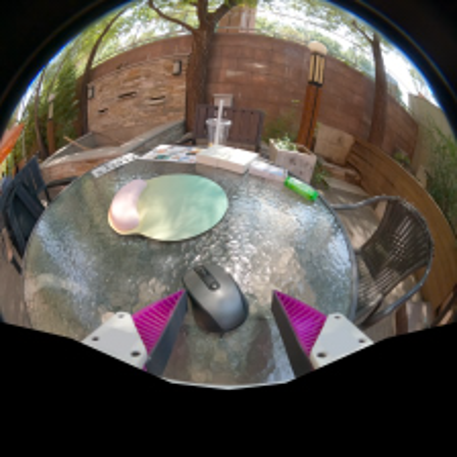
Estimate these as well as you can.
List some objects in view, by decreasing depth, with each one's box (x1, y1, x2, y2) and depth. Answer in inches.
1. white planter box: [269, 139, 316, 184], 62.3 in
2. brown wooden chair: [177, 104, 265, 153], 44.3 in
3. clear plastic cup: [206, 118, 231, 147], 21.1 in
4. white box: [196, 147, 259, 173], 18.6 in
5. green bottle: [284, 175, 318, 202], 16.8 in
6. green mouse pad: [108, 173, 229, 241], 13.0 in
7. gray computer mouse: [184, 263, 249, 333], 6.9 in

